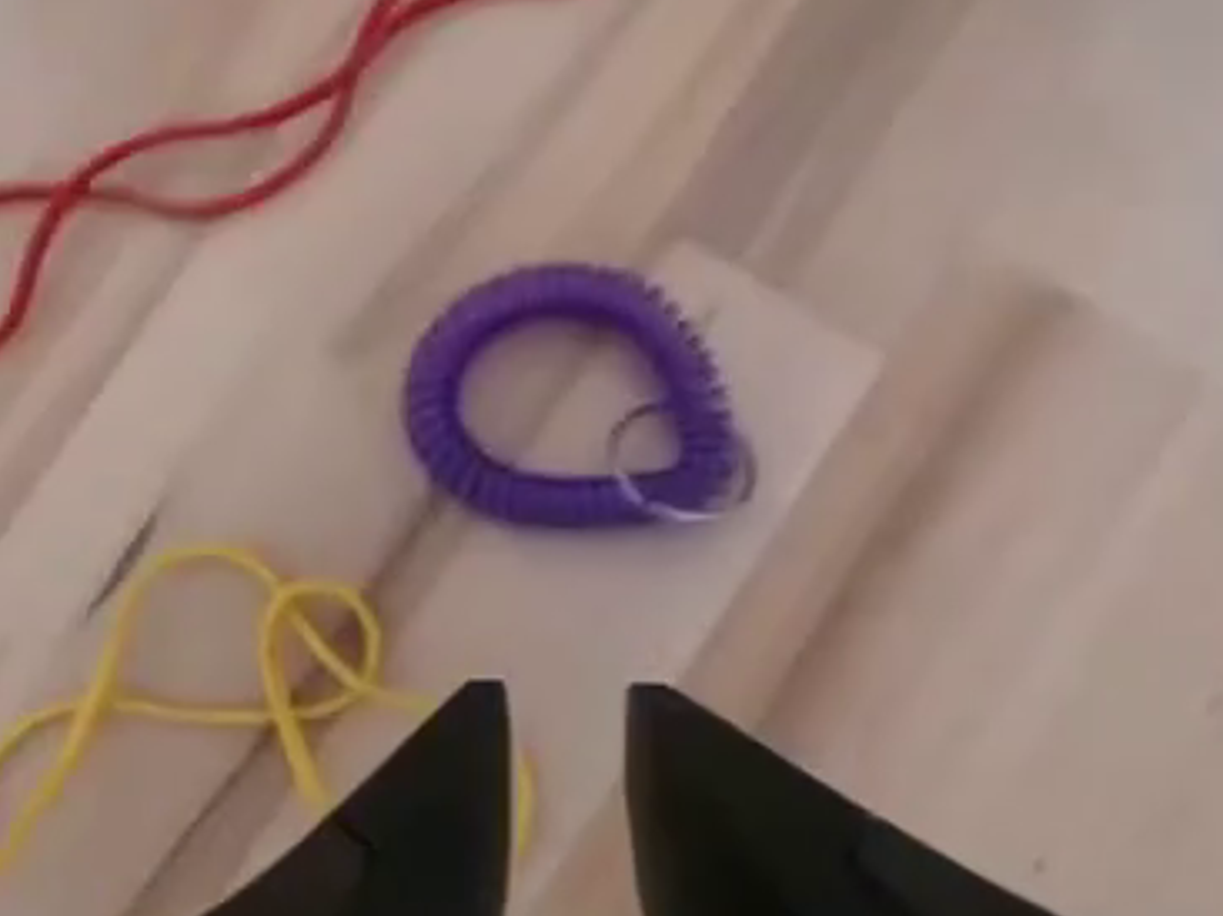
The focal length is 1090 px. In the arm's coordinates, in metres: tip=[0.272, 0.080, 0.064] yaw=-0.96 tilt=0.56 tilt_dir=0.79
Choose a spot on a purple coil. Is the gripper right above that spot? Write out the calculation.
Purple coil: at (569, 442)
Where the gripper would land: (585, 752)
Gap right in the picture ~ -0.001 m
Gap up in the picture ~ 0.052 m
Picture right, in the arm's axes = (cos(yaw), sin(yaw)) = (cos(-0.96), sin(-0.96)) = (0.574, -0.819)
Picture up, in the arm's axes = (-sin(yaw), cos(yaw)) = (0.819, 0.574)
Move = gap right * picture right + gap up * picture up = -0.001 * (0.574, -0.819) + 0.052 * (0.819, 0.574) = (0.042, 0.031) m
Goal = tip + move = (0.272, 0.080) + (0.042, 0.031) = (0.314, 0.111) m
Distance to move = sqrt(0.042**2 + 0.031**2) = 0.052 m
Lined up (within 0.02 m)? 0.052 >= 0.02, so no
